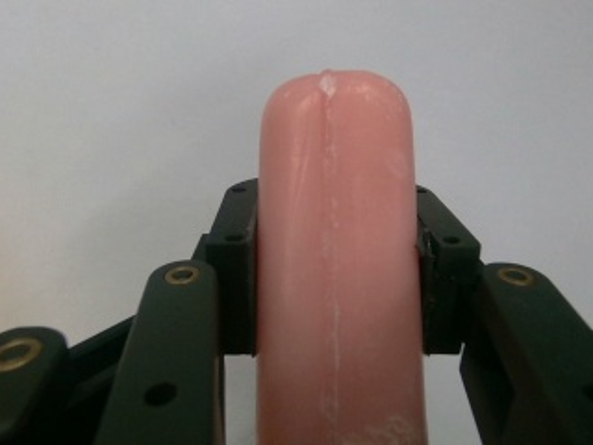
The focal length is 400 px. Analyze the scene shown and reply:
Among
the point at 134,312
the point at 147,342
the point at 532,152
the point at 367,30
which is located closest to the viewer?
the point at 147,342

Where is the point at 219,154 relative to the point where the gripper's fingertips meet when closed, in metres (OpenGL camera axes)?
(-0.043, 0.028, -0.086)

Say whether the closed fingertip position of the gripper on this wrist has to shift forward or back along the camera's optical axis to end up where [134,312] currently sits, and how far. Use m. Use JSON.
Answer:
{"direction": "forward", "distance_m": 0.060}

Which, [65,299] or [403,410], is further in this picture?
[65,299]

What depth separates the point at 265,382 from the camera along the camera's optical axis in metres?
0.08

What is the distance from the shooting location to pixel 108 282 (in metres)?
0.17

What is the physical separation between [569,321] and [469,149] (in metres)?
0.15

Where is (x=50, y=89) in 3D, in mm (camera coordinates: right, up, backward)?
(-125, 67, -204)

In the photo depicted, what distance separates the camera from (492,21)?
223mm

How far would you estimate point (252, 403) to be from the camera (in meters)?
0.16

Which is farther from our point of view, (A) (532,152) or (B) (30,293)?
(A) (532,152)

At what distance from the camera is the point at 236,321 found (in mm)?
85

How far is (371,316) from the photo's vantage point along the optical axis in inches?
3.04

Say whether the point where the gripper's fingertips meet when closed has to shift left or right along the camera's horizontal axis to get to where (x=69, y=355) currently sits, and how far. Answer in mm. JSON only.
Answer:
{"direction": "left", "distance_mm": 41}

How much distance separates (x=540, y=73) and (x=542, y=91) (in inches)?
0.47

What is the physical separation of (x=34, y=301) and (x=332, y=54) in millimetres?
184

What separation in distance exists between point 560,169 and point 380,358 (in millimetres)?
172

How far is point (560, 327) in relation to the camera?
0.06 metres

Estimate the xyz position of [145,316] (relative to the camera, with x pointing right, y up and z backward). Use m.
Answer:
(-0.025, -0.015, -0.066)

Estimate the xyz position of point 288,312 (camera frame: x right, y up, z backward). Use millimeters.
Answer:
(-2, -18, -80)

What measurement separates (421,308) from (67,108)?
0.648 feet

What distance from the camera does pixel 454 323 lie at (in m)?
0.08

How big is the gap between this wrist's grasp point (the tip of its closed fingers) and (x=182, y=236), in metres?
0.09

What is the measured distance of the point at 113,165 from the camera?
191 millimetres

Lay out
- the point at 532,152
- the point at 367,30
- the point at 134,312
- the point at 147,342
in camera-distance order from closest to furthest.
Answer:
1. the point at 147,342
2. the point at 134,312
3. the point at 532,152
4. the point at 367,30

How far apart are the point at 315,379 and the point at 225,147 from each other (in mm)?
141

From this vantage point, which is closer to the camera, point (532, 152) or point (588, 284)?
point (588, 284)
